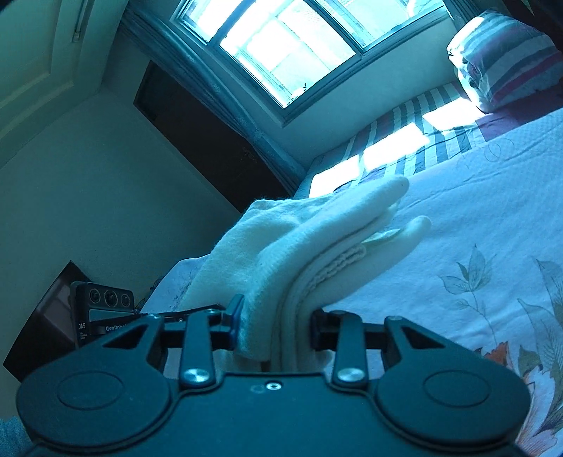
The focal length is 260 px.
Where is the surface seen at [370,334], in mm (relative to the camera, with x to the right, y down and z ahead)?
(34, 34, 87)

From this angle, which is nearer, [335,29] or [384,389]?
[384,389]

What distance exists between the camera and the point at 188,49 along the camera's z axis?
1.629 metres

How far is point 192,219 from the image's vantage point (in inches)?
105.51

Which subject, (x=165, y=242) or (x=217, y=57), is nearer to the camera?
(x=217, y=57)

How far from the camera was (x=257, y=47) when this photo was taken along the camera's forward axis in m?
1.641

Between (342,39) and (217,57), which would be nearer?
(342,39)

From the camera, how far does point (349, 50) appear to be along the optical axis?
1.415 m

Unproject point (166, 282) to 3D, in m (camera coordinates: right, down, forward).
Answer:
(-0.473, 0.183, 1.065)

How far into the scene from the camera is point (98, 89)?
2.192 m

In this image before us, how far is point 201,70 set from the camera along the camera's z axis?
1.699 meters

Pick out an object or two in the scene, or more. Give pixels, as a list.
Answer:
- window (282,46)

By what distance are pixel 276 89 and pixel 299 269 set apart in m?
2.153

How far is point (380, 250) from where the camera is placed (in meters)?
0.110

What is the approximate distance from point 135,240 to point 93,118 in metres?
1.524

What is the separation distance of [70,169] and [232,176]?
5.749 ft

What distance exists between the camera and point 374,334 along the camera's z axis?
0.086 m

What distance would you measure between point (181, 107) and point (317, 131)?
1355 millimetres
